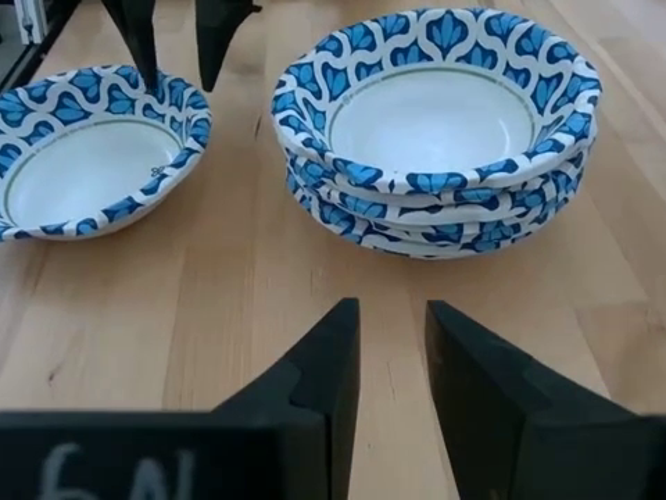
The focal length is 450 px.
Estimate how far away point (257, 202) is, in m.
0.331
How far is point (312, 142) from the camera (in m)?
0.235
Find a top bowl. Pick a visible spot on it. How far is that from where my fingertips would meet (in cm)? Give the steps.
Where the fingertips would meet: at (397, 326), depth ≈ 10.9 cm
Top bowl: at (436, 102), depth ≈ 31.2 cm
Ahead = object depth - fingertip depth = 31.2 - 10.9 = 20.3 cm
Right of the fingertips ≈ 4.7 cm
Down from the fingertips ≈ -12.1 cm
Total distance = √(ahead² + right² + down²) = √(20.3² + 4.7² + (-12.1)²) = 24.1 cm
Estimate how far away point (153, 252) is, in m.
0.306
